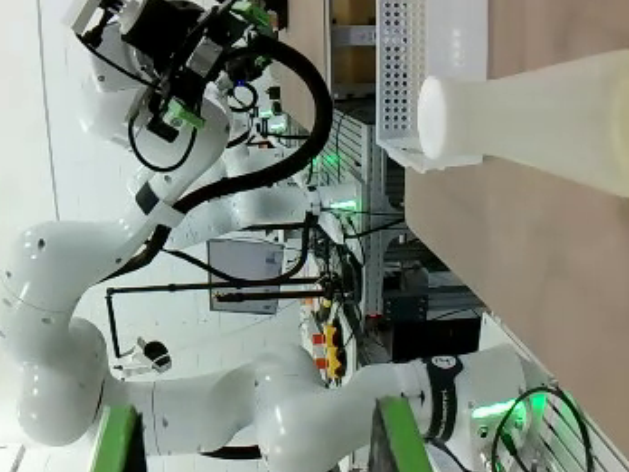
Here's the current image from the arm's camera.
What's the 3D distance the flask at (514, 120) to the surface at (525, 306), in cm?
30.9 cm
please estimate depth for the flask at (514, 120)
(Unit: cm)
37.7 cm
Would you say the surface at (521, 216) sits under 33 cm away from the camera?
nope
